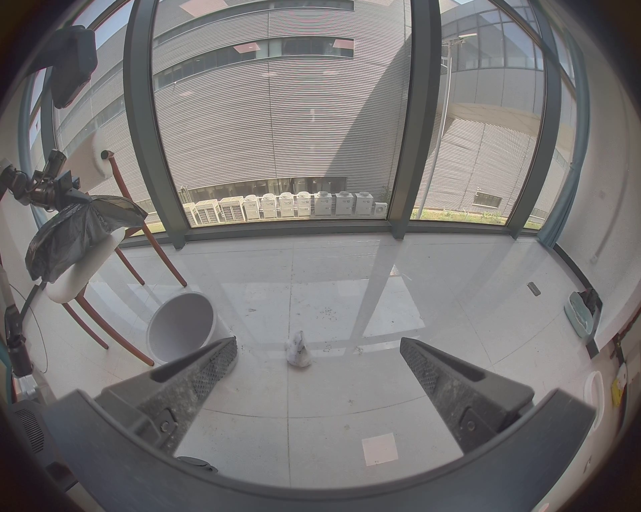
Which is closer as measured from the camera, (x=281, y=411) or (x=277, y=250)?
(x=281, y=411)

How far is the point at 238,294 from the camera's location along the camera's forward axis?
741mm

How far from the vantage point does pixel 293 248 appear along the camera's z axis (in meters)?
0.990

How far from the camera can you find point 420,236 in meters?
1.046

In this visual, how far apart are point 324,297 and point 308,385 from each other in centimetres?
35.8

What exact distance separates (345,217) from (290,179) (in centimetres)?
41.6

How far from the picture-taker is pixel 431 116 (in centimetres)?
53.8

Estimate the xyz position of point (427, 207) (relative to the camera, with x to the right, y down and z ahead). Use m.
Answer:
(0.725, -0.331, 1.031)

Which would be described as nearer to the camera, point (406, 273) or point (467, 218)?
point (406, 273)

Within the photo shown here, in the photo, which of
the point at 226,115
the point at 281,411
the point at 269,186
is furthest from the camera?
the point at 269,186

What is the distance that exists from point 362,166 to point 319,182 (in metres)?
0.258

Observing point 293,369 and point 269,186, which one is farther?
point 269,186

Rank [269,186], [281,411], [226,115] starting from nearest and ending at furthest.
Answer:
[281,411] → [226,115] → [269,186]

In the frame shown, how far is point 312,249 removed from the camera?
3.223 feet

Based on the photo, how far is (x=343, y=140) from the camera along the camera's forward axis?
2.522ft

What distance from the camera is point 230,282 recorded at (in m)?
0.794

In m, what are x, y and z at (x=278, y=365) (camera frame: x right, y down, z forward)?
(-0.138, 0.370, 0.522)

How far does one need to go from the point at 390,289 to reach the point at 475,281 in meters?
0.519

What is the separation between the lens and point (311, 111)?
2.203 feet

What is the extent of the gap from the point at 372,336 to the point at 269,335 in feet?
1.265

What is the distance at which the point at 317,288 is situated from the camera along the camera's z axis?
0.774m

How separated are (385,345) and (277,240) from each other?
814 mm

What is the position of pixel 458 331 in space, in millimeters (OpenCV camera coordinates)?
(568, 309, 558)
